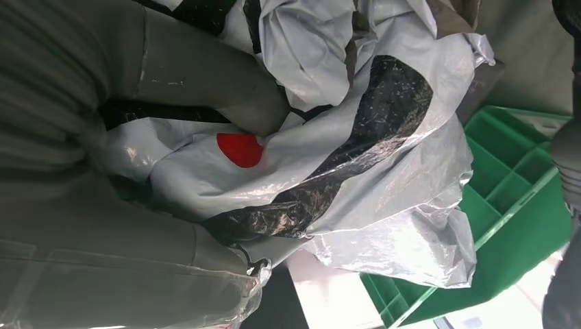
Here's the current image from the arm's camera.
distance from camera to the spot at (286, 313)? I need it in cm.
About 34.9 cm
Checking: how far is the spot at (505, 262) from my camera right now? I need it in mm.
About 505 mm
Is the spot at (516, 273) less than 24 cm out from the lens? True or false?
False
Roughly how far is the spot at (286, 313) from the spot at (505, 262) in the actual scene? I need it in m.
About 0.409 m
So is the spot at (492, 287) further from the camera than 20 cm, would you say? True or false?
True
